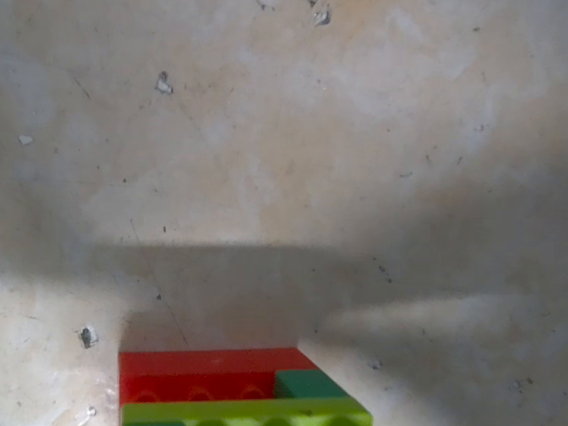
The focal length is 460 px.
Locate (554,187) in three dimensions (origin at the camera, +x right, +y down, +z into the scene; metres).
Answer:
(0.092, -0.007, 0.195)

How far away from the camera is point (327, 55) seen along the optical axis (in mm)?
162

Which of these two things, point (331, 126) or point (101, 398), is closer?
point (101, 398)

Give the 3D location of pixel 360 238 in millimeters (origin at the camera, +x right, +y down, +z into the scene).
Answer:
(24, 9, 170)

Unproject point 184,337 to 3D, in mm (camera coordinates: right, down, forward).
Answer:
(-34, 40, 150)

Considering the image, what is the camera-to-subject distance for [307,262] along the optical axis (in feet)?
0.537

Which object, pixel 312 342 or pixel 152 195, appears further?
pixel 312 342

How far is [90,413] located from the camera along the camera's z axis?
139 millimetres

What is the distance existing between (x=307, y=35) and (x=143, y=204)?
0.073 metres

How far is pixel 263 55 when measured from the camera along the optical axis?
0.506 ft

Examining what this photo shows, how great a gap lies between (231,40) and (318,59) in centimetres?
2.9

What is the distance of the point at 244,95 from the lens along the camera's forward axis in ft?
0.501

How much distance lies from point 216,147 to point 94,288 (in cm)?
5.9

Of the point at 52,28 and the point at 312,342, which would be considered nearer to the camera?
the point at 52,28

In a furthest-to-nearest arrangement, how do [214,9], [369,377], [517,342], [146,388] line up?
[517,342]
[369,377]
[214,9]
[146,388]

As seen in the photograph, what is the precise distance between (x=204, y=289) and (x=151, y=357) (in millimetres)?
28

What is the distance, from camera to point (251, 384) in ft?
0.438

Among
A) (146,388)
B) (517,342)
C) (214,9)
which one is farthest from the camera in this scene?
(517,342)

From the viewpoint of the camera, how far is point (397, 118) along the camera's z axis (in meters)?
0.172

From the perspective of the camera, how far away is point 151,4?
141 mm

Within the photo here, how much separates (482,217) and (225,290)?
0.314ft

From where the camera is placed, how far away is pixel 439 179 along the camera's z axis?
0.179 m

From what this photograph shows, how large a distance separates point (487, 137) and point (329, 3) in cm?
7.1
